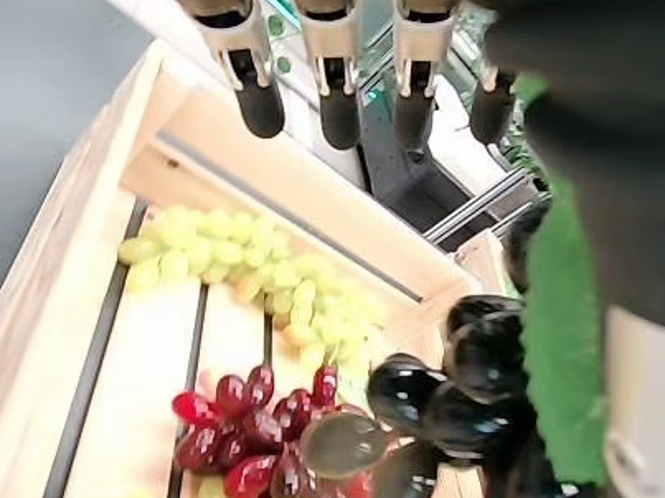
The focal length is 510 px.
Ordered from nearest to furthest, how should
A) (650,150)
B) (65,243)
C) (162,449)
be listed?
(650,150)
(65,243)
(162,449)

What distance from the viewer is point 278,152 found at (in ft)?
1.470

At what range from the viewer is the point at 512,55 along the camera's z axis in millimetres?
61

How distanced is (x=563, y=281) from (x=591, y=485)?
0.048m

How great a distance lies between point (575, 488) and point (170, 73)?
1.280ft

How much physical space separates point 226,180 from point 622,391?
1.384 feet

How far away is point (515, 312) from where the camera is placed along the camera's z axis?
127 mm

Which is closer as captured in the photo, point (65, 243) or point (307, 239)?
point (65, 243)

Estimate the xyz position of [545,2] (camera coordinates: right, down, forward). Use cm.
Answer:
(2.3, -2.6, 5.6)

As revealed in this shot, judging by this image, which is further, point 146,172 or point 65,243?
point 146,172

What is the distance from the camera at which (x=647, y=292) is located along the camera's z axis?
61 millimetres

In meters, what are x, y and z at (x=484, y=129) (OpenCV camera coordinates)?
(0.052, -0.041, 0.176)

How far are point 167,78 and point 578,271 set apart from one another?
0.378 m

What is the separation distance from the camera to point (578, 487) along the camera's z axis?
10.6cm

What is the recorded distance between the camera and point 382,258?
51.0 cm

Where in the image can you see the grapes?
[464,403]

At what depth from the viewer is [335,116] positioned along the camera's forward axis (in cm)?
19.2

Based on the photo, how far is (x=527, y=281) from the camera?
11.5 cm
